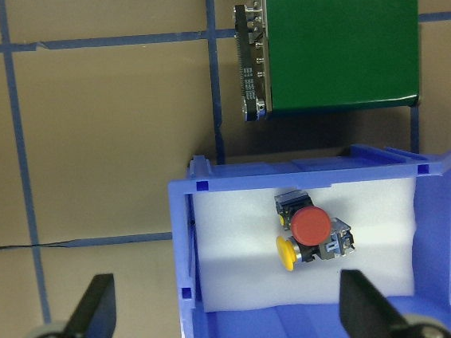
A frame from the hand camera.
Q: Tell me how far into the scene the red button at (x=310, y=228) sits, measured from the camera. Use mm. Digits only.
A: 358
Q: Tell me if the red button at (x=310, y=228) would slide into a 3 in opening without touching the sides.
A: Yes.
